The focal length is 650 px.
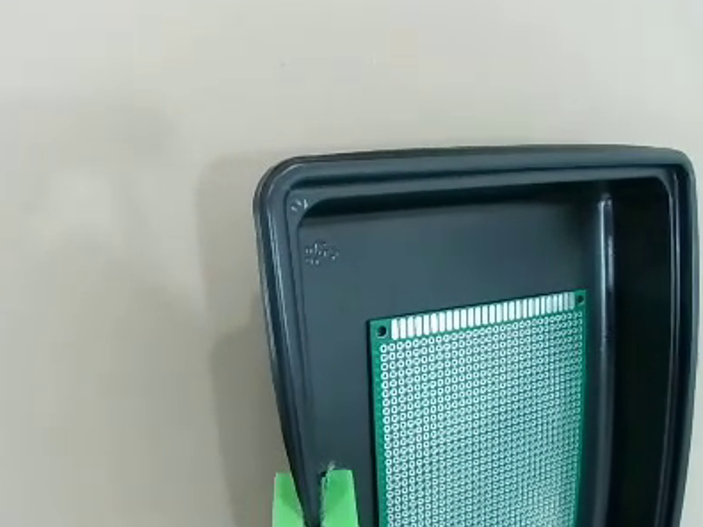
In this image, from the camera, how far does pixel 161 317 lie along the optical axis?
16.1cm

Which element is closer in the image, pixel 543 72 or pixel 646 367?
pixel 646 367

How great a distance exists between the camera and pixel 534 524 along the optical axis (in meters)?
0.186

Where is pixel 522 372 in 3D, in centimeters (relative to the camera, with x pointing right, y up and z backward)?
(4.9, -3.1, -17.8)

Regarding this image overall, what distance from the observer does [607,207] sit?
18.4cm

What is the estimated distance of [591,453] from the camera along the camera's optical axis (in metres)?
0.190

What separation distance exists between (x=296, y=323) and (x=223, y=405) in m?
0.052

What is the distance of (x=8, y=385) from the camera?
146 mm

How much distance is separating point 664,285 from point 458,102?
3.22 inches

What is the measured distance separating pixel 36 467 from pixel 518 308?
0.455ft

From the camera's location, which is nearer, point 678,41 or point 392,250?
point 392,250

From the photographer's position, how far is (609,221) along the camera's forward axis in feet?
0.604

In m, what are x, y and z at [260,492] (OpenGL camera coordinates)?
(-0.026, -0.064, -0.172)

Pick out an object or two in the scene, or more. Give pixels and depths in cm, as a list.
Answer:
- board (484, 429): 17.5 cm

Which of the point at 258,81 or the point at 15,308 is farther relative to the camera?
the point at 258,81

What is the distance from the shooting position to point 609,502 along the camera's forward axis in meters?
0.192

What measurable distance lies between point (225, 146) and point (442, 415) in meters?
0.092

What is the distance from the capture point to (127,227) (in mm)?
156
